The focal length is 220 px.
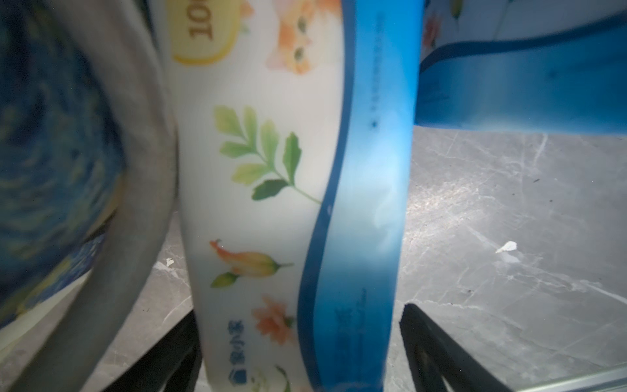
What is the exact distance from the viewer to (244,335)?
6.9 centimetres

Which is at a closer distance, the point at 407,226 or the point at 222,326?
the point at 222,326

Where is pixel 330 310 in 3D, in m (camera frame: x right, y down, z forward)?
(0.007, 0.033, 0.066)

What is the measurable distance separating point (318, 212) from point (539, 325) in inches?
8.57

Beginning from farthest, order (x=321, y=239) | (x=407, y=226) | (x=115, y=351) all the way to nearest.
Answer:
(x=115, y=351)
(x=407, y=226)
(x=321, y=239)

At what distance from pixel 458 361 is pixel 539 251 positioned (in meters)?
0.142

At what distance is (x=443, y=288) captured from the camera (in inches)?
6.32

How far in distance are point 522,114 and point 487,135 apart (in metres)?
0.081

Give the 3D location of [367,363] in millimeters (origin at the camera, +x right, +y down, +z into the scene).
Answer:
(19, 51, 70)

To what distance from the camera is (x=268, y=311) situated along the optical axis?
67 mm

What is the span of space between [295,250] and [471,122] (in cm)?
8.2

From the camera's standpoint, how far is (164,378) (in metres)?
0.067

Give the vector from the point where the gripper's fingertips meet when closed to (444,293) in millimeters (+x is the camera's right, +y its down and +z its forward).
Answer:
(101, 19, 66)

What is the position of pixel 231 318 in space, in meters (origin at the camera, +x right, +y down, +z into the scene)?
(-0.024, 0.036, 0.068)

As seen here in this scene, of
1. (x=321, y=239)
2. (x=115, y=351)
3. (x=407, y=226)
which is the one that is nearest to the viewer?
(x=321, y=239)

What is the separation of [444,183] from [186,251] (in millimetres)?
148

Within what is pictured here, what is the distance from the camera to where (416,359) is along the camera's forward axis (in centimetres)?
8.5

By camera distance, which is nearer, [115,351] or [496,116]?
[496,116]

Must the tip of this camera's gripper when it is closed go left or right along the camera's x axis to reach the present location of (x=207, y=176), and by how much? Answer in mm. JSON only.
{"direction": "left", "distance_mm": 26}

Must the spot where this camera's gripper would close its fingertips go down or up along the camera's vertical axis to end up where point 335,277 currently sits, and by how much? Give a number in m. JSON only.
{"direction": "up", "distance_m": 0.027}

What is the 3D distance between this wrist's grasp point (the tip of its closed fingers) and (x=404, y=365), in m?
0.142

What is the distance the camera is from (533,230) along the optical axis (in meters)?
0.146

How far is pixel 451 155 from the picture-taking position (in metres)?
0.137

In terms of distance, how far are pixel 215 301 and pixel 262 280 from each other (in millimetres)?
17

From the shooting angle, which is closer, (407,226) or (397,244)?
(397,244)

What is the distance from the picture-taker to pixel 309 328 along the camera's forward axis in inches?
2.67

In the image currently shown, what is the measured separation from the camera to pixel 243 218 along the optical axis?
0.196ft
